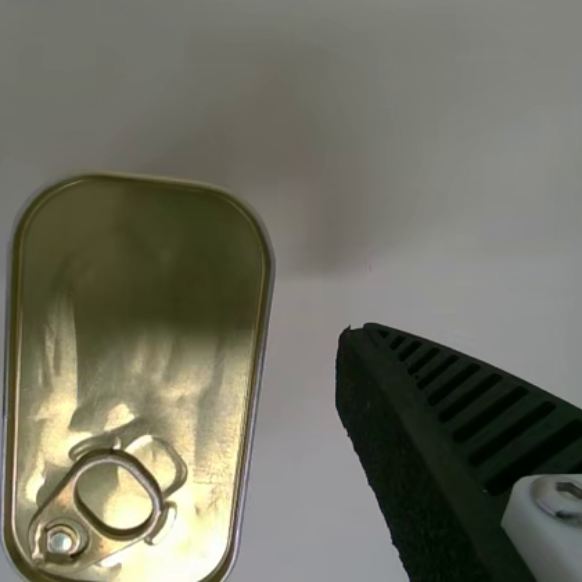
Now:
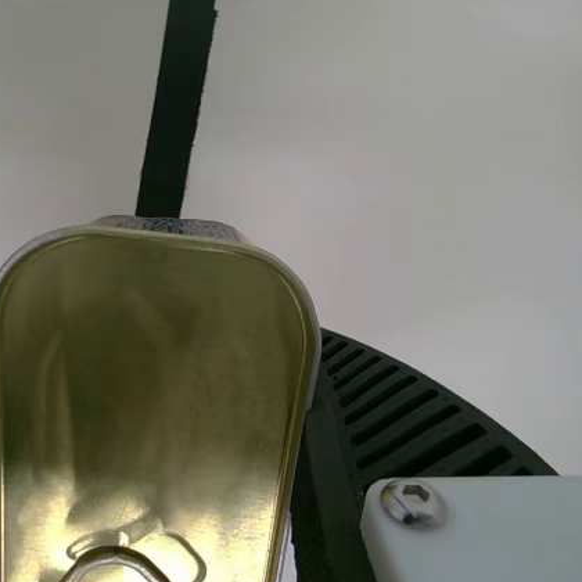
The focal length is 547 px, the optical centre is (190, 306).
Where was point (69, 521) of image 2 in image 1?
moved
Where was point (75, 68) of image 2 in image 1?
out of view
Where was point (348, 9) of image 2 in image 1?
out of view
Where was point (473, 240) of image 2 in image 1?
[293, 63]
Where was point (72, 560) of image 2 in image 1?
moved
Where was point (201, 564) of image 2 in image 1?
moved
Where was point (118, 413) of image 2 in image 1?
moved
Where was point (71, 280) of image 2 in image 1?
moved
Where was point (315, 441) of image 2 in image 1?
on the gripper
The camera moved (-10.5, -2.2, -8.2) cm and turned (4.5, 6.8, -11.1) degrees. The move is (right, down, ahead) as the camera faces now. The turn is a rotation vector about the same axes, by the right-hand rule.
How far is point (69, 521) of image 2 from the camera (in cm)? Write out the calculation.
In image 1: it moved, so can't triangulate
Depth ≈ 9.7 cm
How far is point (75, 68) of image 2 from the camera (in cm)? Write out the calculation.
In image 1: out of view, so can't triangulate
Depth ≈ 22.0 cm
